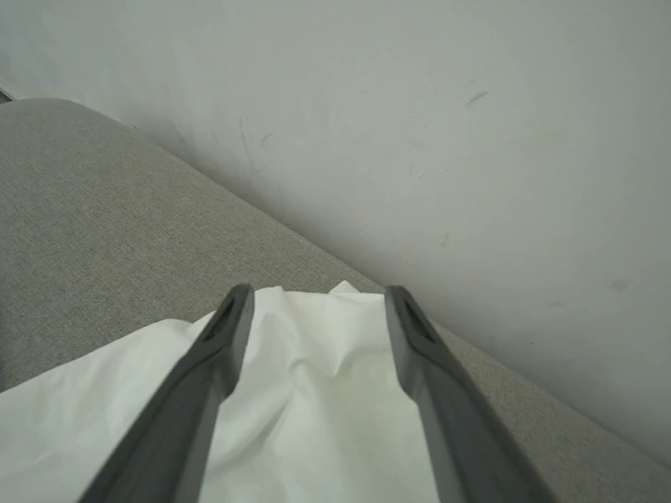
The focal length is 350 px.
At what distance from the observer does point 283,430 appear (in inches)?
6.91

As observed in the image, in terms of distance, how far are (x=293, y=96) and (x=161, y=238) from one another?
17.3cm

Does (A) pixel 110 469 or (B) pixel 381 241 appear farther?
(B) pixel 381 241

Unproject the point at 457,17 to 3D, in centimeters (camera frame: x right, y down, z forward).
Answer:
(7.2, -13.9, 20.5)

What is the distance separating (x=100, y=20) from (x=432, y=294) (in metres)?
0.537

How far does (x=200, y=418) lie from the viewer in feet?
0.215

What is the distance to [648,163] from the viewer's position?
0.196 m

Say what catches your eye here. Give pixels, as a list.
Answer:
- white cloth (309, 418)

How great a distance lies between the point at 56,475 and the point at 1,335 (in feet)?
0.320

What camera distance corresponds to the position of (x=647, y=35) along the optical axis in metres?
0.163

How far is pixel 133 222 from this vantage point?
0.275 m

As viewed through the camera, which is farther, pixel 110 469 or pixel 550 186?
pixel 550 186

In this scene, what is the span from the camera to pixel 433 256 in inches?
13.62

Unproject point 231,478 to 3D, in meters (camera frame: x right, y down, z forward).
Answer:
(-0.053, 0.116, 0.173)

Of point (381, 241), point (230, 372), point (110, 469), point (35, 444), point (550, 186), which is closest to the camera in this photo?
point (110, 469)

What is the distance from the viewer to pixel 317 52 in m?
0.274

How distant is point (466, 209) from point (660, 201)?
119mm

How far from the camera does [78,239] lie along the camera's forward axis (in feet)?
0.832
